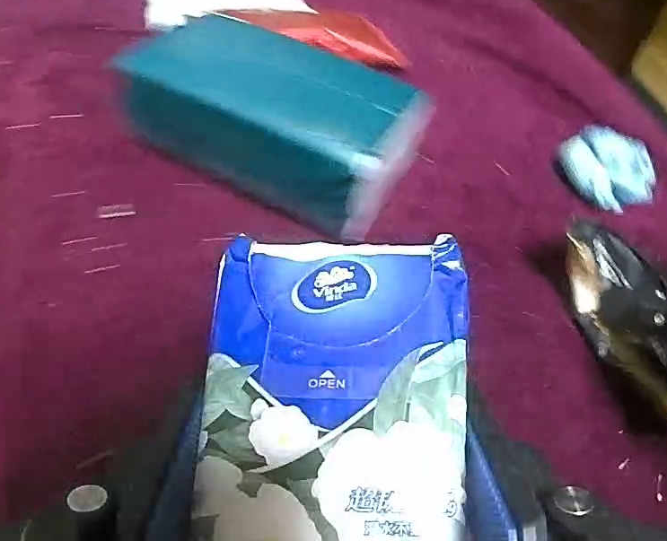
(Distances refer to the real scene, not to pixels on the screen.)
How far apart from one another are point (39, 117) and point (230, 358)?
0.840 feet

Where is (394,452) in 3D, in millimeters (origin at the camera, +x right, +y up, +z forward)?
(12, -35, 101)

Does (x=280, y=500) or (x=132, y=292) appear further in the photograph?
(x=132, y=292)

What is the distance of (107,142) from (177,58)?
2.56 inches

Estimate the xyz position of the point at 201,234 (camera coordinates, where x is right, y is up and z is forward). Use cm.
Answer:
(-6.2, 1.7, 25.6)

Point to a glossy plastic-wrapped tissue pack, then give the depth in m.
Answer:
(337, 411), 0.106 m

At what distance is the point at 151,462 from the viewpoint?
0.280 ft

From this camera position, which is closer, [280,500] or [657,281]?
[280,500]

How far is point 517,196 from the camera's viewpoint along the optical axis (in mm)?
324

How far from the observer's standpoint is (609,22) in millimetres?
2389

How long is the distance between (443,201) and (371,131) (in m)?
0.079

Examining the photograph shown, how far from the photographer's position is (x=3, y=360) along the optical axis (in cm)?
19.0

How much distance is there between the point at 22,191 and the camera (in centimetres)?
24.9

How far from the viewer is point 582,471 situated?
0.207 m

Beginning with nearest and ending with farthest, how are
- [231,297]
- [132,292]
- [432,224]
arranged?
[231,297] → [132,292] → [432,224]

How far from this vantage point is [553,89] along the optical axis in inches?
17.24

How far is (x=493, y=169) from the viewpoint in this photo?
33.8 cm

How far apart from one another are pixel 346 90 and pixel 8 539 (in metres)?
0.244
